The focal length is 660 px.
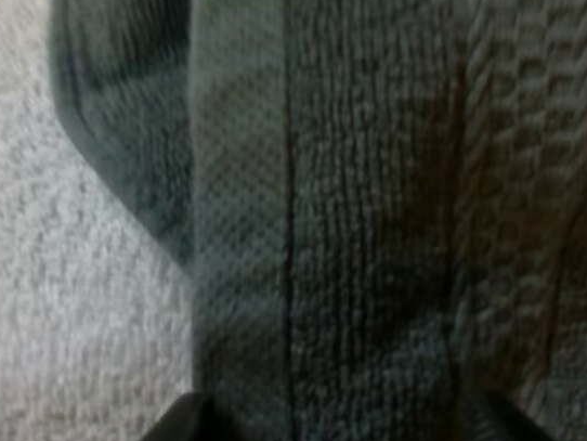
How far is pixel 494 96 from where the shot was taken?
0.12 meters

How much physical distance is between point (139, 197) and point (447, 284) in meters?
0.06

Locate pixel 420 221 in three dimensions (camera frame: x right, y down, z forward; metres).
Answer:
(0.023, 0.000, 0.121)

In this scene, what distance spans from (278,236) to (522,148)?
0.05 meters

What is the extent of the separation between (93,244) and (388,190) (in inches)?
2.46

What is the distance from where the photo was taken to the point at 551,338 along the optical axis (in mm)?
125

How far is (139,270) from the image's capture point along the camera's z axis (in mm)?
138

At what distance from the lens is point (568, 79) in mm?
123

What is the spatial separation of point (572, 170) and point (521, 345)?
3.4cm

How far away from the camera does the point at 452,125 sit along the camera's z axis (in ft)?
0.40

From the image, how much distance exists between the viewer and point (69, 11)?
0.14m

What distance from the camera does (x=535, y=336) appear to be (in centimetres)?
12.4

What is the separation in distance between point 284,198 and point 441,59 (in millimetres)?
38

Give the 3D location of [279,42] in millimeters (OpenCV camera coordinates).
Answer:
(-2, -33, 123)

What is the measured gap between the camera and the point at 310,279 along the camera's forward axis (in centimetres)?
11.8

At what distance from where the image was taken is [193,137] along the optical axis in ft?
0.42

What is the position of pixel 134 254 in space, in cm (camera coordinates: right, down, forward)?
(-3.3, 0.7, 13.8)

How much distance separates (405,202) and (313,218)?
0.056 ft
